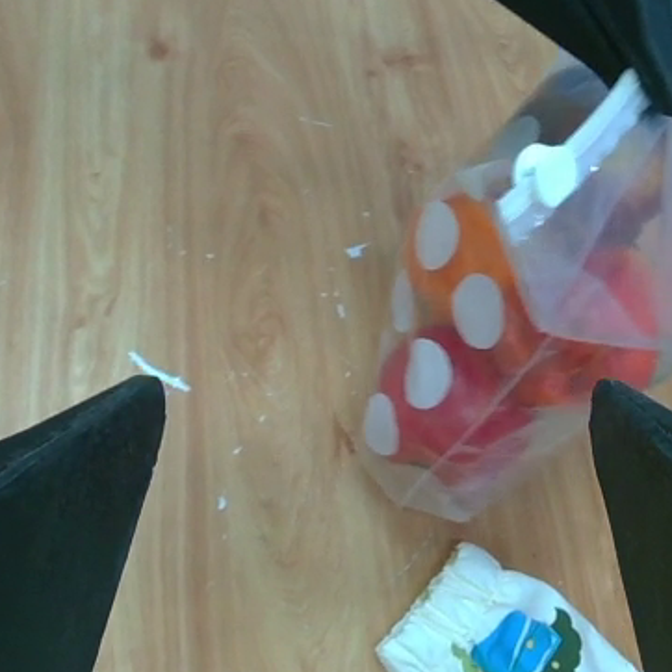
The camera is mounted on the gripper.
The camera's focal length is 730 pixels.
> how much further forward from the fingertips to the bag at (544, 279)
53 millimeters
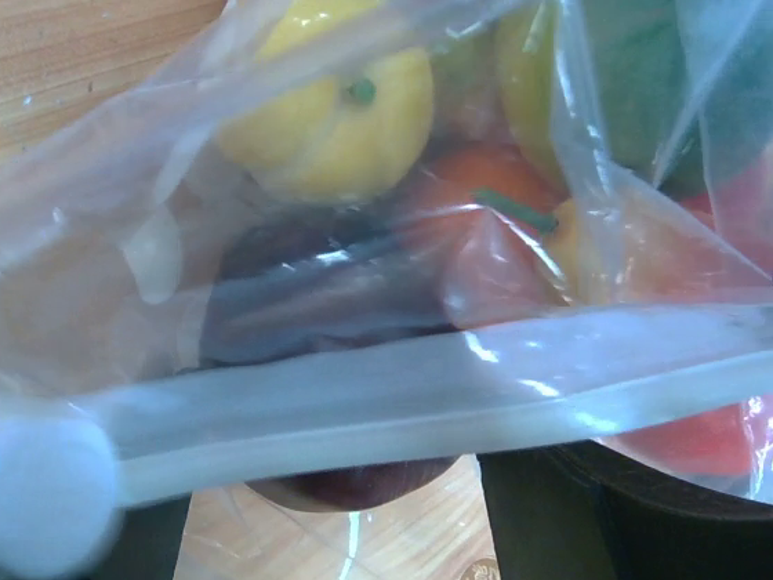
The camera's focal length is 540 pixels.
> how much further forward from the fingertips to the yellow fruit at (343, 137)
46 millimeters
